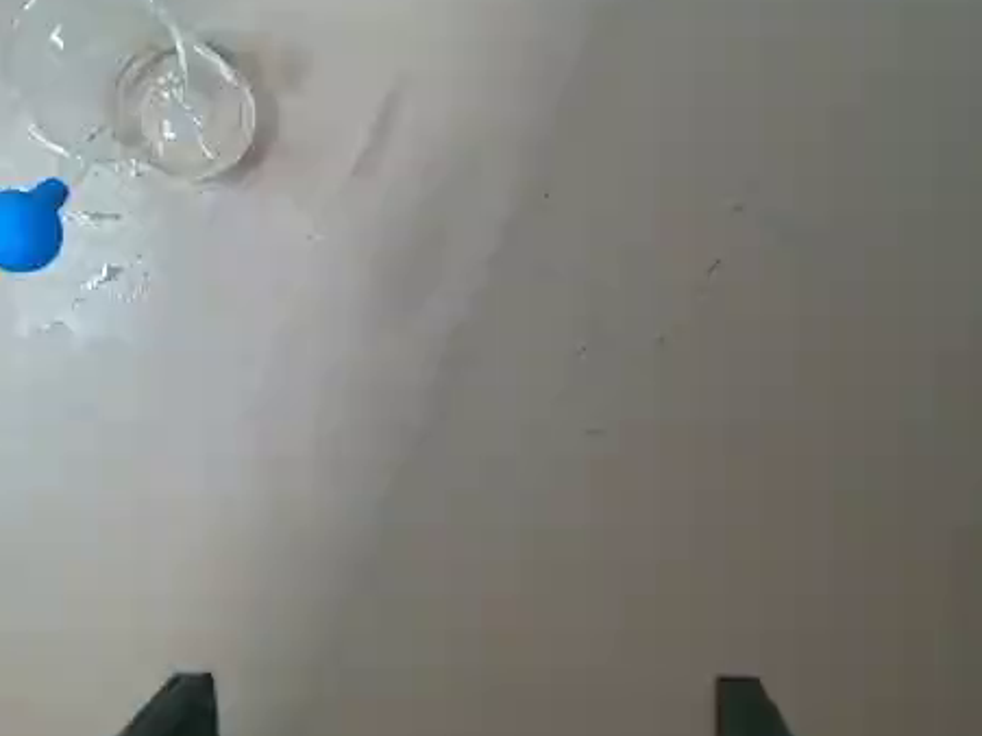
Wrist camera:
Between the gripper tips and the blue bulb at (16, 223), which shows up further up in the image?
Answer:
The blue bulb at (16, 223).
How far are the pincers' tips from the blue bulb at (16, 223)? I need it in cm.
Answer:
Approx. 30.0 centimetres.
